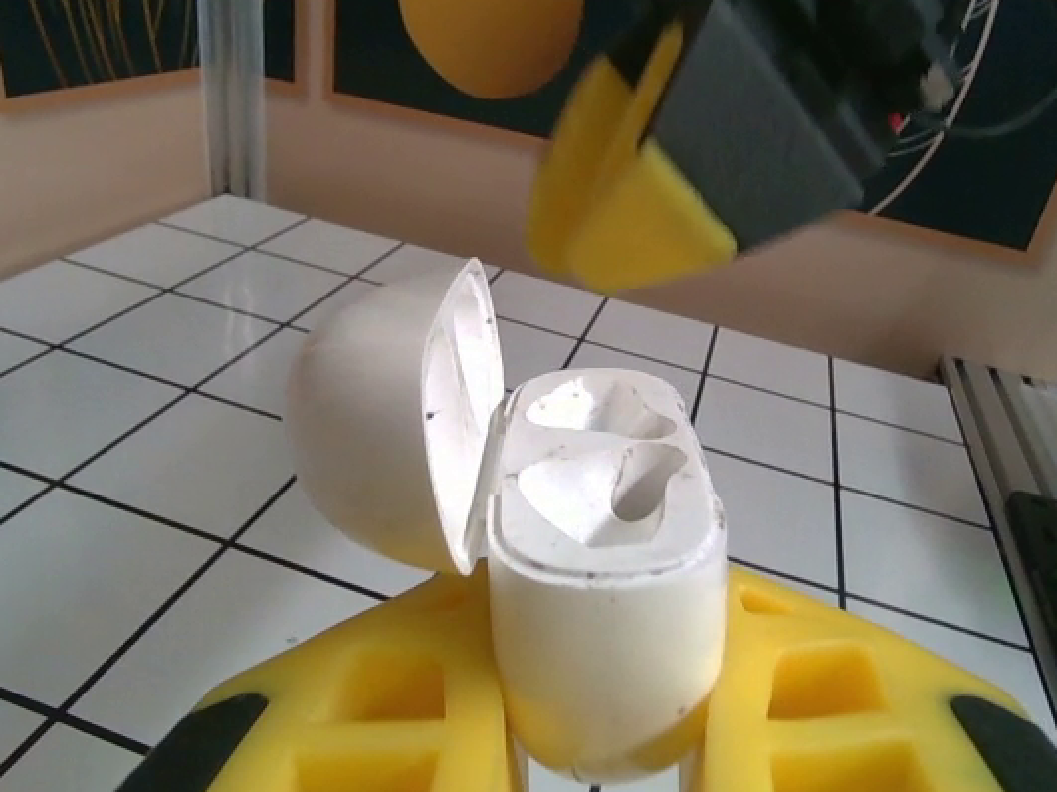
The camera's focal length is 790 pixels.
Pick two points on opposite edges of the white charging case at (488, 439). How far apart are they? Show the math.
Real size ≈ 4.6 cm
Opposite edges: (365, 296), (706, 693)
Size in the image = √((706 − 365)² + (693 − 296)²) = 523 px
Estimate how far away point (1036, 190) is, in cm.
64.6
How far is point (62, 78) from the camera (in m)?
0.618
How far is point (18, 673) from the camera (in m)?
0.305
